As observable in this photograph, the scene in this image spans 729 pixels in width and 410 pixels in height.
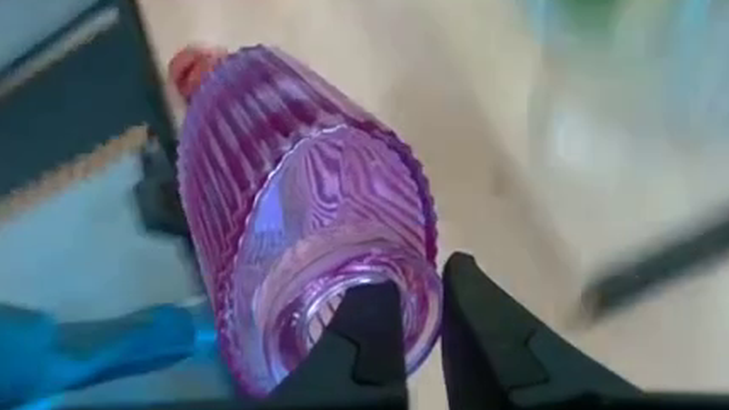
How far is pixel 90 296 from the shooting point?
5.003 feet

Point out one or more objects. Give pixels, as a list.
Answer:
- ribbed pink glass vase [305,218]

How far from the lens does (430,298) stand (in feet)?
0.30

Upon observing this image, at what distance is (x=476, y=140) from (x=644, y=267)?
15.3cm

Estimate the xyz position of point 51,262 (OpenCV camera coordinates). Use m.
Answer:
(-0.923, 0.170, 1.601)

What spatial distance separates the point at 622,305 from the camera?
0.38 m

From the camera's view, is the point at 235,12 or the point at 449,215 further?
the point at 235,12

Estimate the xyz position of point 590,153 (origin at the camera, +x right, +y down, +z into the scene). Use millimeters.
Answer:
(167, -38, 406)

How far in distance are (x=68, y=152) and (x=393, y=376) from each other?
1871 millimetres

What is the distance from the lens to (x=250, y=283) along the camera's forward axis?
0.11 metres

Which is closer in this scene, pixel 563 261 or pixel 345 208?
pixel 345 208

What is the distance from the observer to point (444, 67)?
0.46 metres

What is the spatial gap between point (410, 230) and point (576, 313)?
0.32m

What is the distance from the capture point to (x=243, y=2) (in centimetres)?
55.1

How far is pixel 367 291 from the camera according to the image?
0.288 ft

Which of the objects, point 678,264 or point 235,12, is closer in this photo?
point 678,264

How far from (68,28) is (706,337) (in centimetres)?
198.7

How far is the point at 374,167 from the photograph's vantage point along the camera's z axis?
0.11 metres
